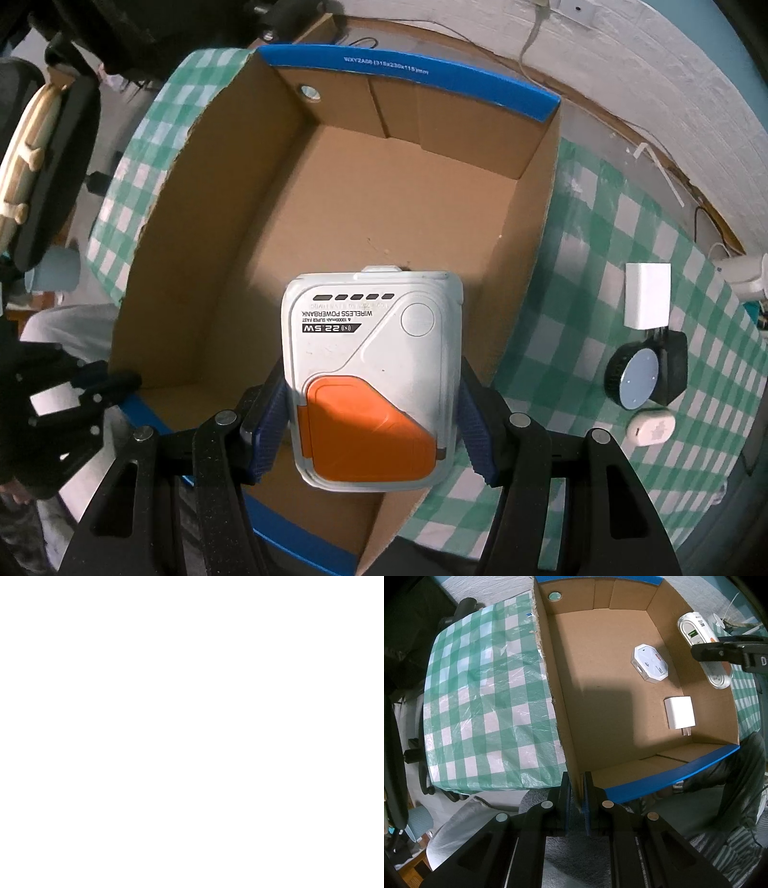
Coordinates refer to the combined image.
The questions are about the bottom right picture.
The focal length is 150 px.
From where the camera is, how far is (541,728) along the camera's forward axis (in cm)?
22.1

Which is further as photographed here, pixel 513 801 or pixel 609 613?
pixel 513 801

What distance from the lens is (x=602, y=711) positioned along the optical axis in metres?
0.210

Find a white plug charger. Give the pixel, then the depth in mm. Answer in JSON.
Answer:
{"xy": [680, 713], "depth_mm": 187}

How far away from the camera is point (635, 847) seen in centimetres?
4.4

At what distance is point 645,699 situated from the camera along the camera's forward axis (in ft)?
0.686

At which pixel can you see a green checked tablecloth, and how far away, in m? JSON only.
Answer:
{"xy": [485, 701], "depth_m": 0.220}

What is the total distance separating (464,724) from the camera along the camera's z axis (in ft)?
0.715

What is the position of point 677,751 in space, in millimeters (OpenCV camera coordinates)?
(153, 22, 179)

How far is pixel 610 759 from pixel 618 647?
18.5 centimetres

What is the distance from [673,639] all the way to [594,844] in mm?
350

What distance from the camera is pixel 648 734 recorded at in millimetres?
209

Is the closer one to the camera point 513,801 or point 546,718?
point 546,718

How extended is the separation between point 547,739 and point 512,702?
0.085m

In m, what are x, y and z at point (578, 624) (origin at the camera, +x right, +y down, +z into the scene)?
(0.007, -0.203, 0.210)

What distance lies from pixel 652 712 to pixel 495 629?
1.104ft

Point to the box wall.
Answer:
(556, 677)

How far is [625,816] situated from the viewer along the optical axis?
6.5 cm

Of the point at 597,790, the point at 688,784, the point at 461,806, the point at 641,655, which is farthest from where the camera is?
the point at 461,806

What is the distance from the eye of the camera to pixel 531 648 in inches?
8.65
